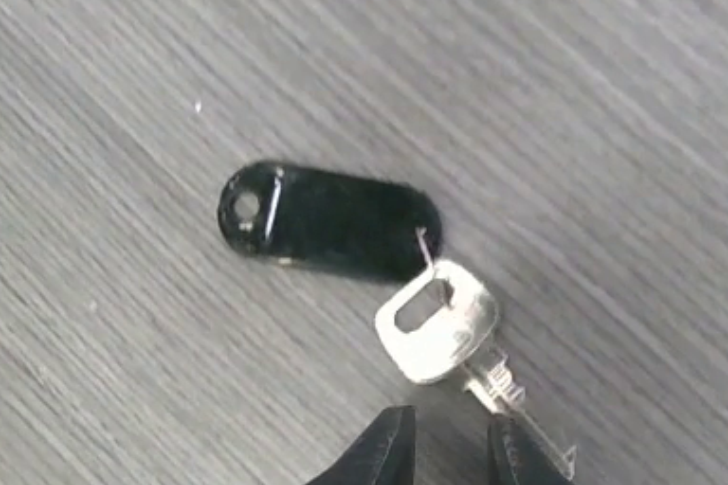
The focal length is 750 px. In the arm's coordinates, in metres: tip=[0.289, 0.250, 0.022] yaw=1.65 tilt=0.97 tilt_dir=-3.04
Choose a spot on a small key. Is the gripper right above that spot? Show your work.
Small key: at (450, 343)
Going straight down, the gripper lands at: (447, 436)
Error right in the picture: about 0.001 m
Error up in the picture: about 0.019 m
Picture right, in the arm's axes = (cos(yaw), sin(yaw)) = (cos(1.65), sin(1.65)) = (-0.079, 0.997)
Picture up, in the arm's axes = (-sin(yaw), cos(yaw)) = (-0.997, -0.079)
Move = error right * picture right + error up * picture up = 0.001 * (-0.079, 0.997) + 0.019 * (-0.997, -0.079) = (-0.019, -0.001) m
New position = tip + move = (0.289, 0.250) + (-0.019, -0.001) = (0.270, 0.249) m
Distance to move = sqrt((-0.019)^2 + (-0.001)^2) = 0.019 m
Lined up (within 0.02 m)? 0.019 < 0.02, so yes
